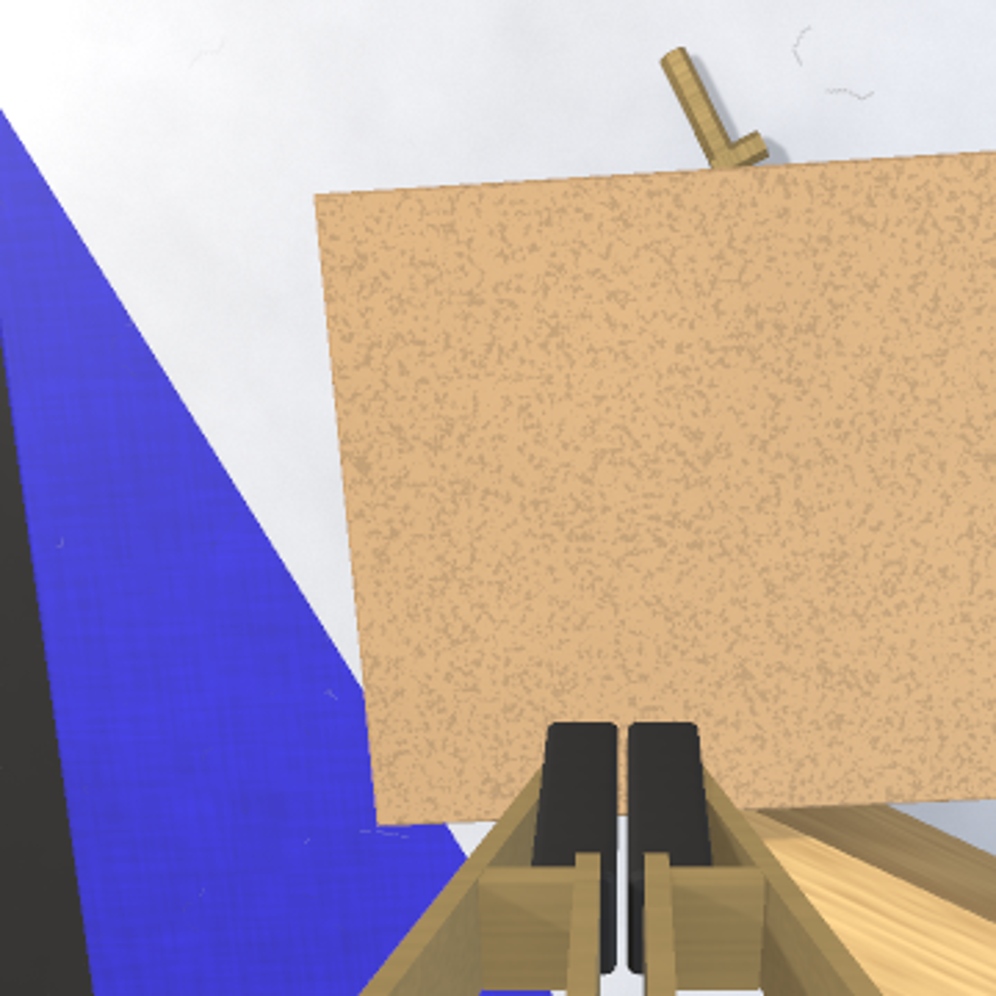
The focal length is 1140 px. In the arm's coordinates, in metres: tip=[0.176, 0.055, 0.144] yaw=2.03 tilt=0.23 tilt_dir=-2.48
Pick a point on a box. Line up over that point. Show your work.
Box: at (690, 477)
Spot straight below the gripper: (650, 537)
Error right in the image: about 0.008 m
Error up in the image: about 0.012 m
Image right, in the arm's axes = (cos(yaw), sin(yaw)) = (cos(2.03), sin(2.03)) = (-0.443, 0.896)
Image up, in the arm's axes = (-sin(yaw), cos(yaw)) = (-0.896, -0.443)
Move = error right * image right + error up * image up = 0.008 * (-0.443, 0.896) + 0.012 * (-0.896, -0.443) = (-0.014, 0.002) m
Target = tip + move = (0.176, 0.055) + (-0.014, 0.002) = (0.162, 0.057) m
Length of the move = sqrt((-0.014)^2 + 0.002^2) = 0.014 m
Lined up before the move (within 0.02 m)? 0.014 < 0.02, so yes
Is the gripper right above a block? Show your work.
Block: at (930, 906)
Spot straight below the gripper: (650, 537)
Error right in the image: about 0.068 m
Error up in the image: about -0.099 m
Image right, in the arm's axes = (cos(yaw), sin(yaw)) = (cos(2.03), sin(2.03)) = (-0.443, 0.896)
Image up, in the arm's axes = (-sin(yaw), cos(yaw)) = (-0.896, -0.443)
Move = error right * image right + error up * image up = 0.068 * (-0.443, 0.896) + (-0.099) * (-0.896, -0.443) = (0.059, 0.105) m
Target = tip + move = (0.176, 0.055) + (0.059, 0.105) = (0.235, 0.160) m
Length of the move = sqrt(0.059^2 + 0.105^2) = 0.120 m
Lined up (within 0.02 m)? 0.120 >= 0.02, so no
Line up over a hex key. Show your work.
Hex key: at (709, 117)
Spot straight below the gripper: (650, 537)
Error right in the image: about 0.013 m
Error up in the image: about 0.093 m
Image right, in the arm's axes = (cos(yaw), sin(yaw)) = (cos(2.03), sin(2.03)) = (-0.443, 0.896)
Image up, in the arm's axes = (-sin(yaw), cos(yaw)) = (-0.896, -0.443)
Move = error right * image right + error up * image up = 0.013 * (-0.443, 0.896) + 0.093 * (-0.896, -0.443) = (-0.089, -0.030) m
Target = tip + move = (0.176, 0.055) + (-0.089, -0.030) = (0.087, 0.025) m
Length of the move = sqrt((-0.089)^2 + (-0.030)^2) = 0.094 m
Lined up before the move (within 0.02 m)? 0.094 >= 0.02, so no
